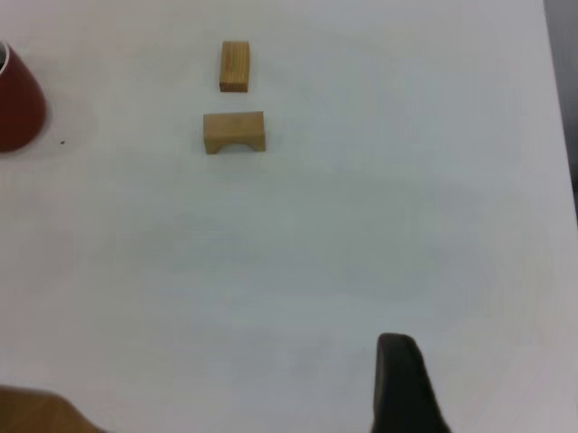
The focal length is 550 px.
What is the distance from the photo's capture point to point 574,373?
46.8 cm

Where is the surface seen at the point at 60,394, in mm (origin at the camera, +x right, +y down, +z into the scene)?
(-179, 139, 443)

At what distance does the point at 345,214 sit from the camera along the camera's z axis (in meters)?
0.534

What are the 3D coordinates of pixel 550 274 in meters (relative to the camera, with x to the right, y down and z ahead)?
(0.245, 0.050, 0.512)

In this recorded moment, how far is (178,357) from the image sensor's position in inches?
18.16

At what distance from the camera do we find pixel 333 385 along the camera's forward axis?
45.5cm

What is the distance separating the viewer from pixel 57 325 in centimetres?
47.1

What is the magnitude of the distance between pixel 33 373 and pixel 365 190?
338 mm

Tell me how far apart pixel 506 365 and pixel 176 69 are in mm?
447

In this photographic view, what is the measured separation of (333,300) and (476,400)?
0.141m

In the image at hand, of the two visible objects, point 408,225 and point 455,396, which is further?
point 408,225

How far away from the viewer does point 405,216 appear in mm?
535

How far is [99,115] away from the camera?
57.9 cm

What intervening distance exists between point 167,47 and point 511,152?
39.4 centimetres

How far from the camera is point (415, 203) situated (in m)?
0.543

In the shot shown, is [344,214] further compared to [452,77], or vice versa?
[452,77]

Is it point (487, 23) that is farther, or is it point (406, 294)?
point (487, 23)
